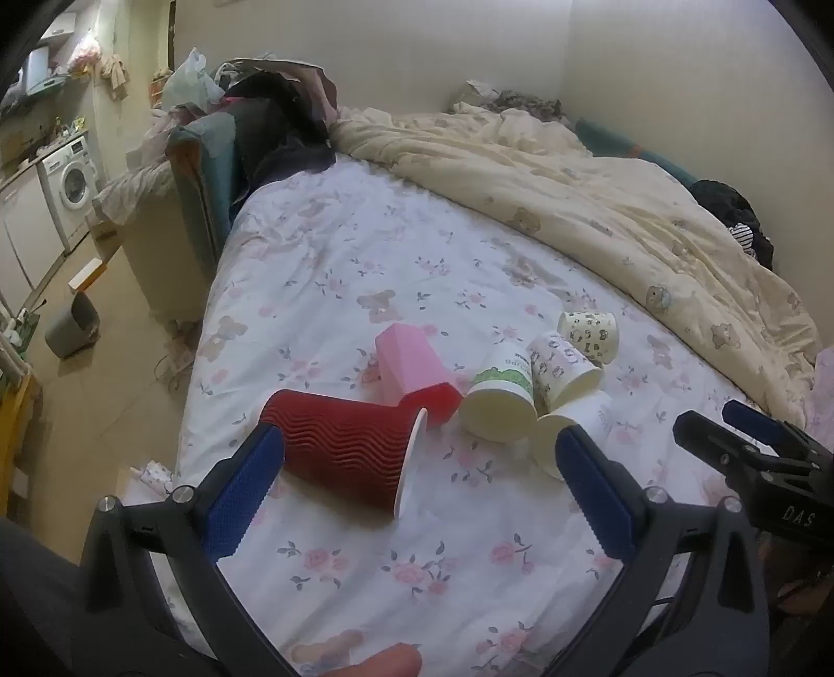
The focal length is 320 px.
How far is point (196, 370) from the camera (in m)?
0.290
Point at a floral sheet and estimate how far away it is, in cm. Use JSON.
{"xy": [490, 577], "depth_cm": 19.8}
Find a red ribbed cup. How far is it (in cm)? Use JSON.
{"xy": [348, 447], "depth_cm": 20.1}
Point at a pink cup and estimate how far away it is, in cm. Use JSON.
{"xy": [415, 377], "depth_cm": 26.5}
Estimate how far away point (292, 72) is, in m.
0.853
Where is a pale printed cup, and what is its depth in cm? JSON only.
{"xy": [592, 332], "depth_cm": 35.4}
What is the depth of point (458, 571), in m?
0.200
